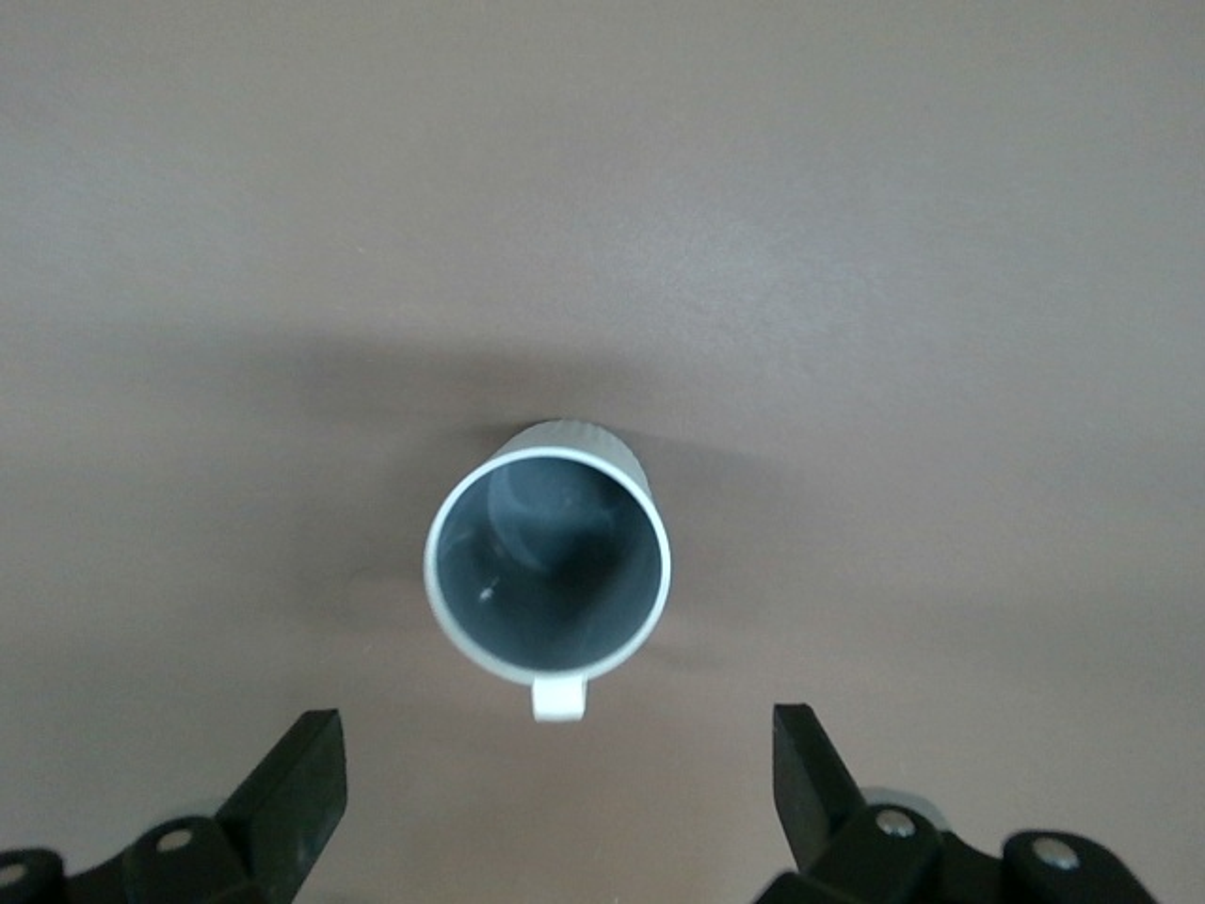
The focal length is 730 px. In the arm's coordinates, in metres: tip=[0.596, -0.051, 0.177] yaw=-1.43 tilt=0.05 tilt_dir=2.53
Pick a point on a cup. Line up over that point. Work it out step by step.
Cup: pixel (546, 560)
Where the gripper would land: (592, 526)
Error right in the picture ≈ -0.022 m
Error up in the picture ≈ -0.016 m
Picture right, in the arm's axes = (cos(yaw), sin(yaw)) = (cos(-1.43), sin(-1.43)) = (0.140, -0.990)
Picture up, in the arm's axes = (-sin(yaw), cos(yaw)) = (0.990, 0.140)
Move = error right × picture right + error up × picture up = -0.022 × (0.140, -0.990) + (-0.016) × (0.990, 0.140) = (-0.019, 0.020) m
Target = tip + move = (0.596, -0.051) + (-0.019, 0.020) = (0.577, -0.031) m
Length of the move = √((-0.019)² + 0.020²) = 0.028 m
Lined up already (within 0.02 m)? 0.028 ≥ 0.02, so no
